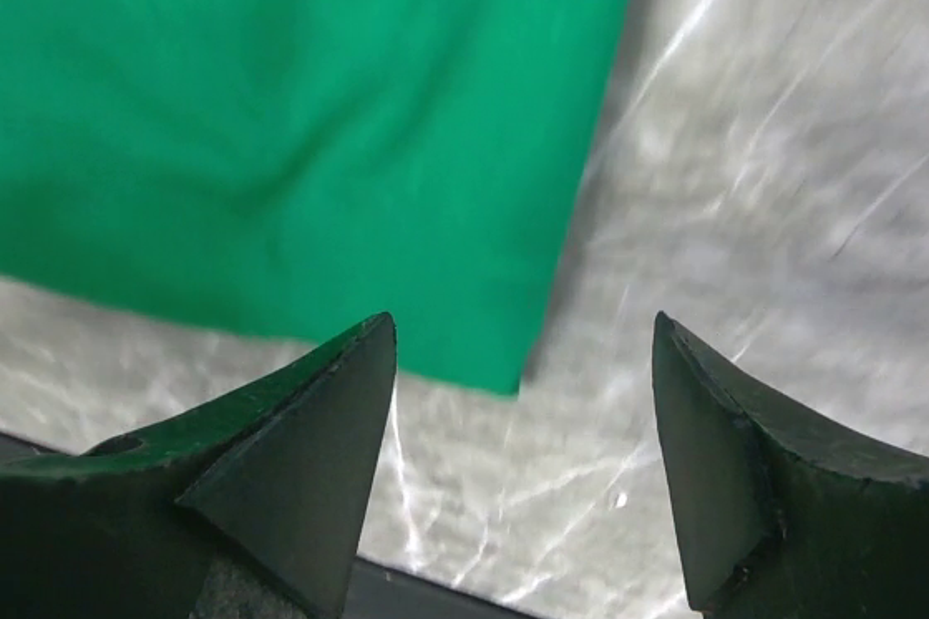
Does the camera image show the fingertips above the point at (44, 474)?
Yes.

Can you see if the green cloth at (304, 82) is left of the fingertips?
Yes.

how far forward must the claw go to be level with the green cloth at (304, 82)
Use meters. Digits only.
0.091

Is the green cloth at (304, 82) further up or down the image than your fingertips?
Up.

